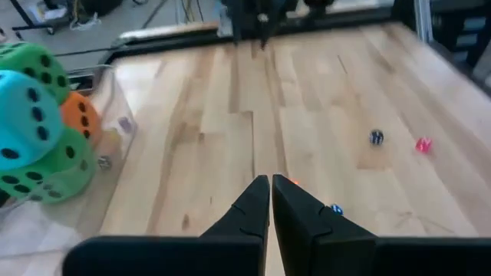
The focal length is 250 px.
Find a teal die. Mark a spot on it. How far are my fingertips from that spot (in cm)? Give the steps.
Where the fingertips would meet: at (270, 183), depth ≈ 11.0 cm
Teal die: at (31, 121), depth ≈ 26.3 cm
Forward = object depth - fingertip depth = 26.3 - 11.0 = 15.3 cm
Right of the fingertips ≈ -24.1 cm
Down from the fingertips ≈ -3.9 cm
Straight-line distance = √(forward² + right² + down²) = √(15.3² + (-24.1)² + (-3.9)²) = 28.8 cm
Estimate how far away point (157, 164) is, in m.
0.37
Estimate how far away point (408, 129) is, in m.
0.35
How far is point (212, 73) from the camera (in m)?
0.54
